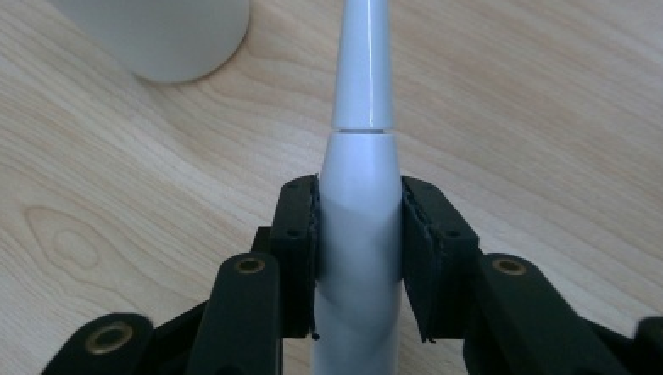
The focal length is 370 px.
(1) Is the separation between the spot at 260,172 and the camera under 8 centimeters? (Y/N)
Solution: N
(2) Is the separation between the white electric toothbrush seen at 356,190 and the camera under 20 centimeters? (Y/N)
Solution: Y
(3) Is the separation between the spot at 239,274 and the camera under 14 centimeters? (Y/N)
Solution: Y
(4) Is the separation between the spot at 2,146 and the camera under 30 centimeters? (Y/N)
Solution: Y
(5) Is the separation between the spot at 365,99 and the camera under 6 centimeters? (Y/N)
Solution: N
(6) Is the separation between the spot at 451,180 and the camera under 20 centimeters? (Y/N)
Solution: Y
